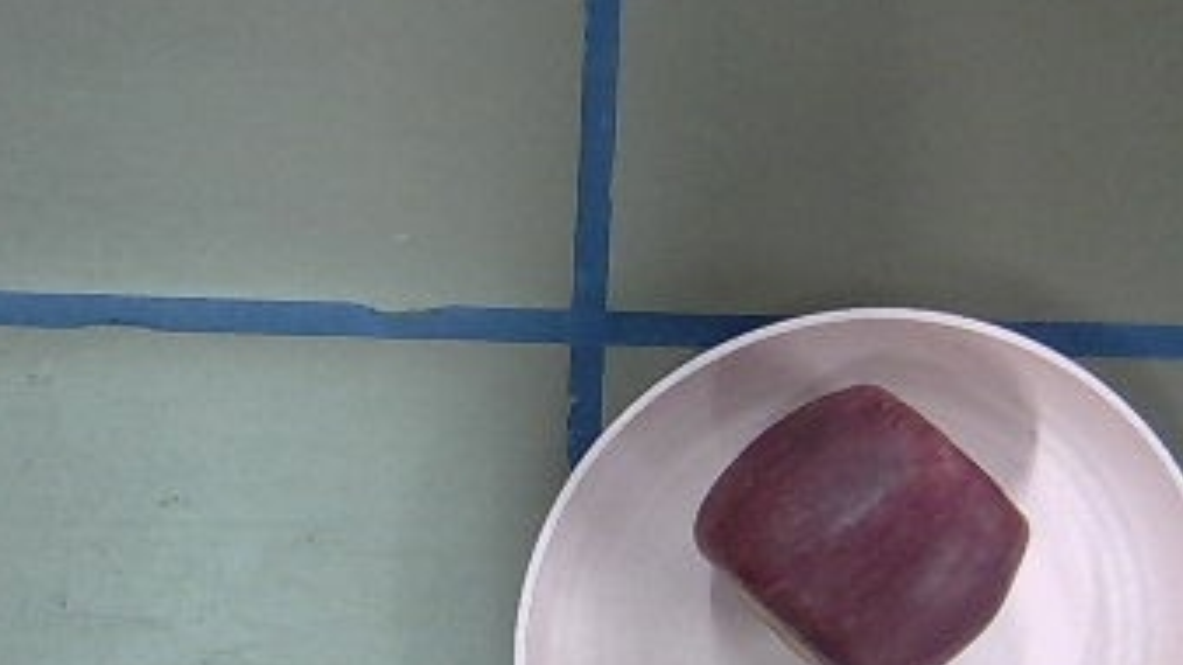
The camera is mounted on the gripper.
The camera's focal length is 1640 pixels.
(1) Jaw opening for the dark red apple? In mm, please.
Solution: approximately 73 mm
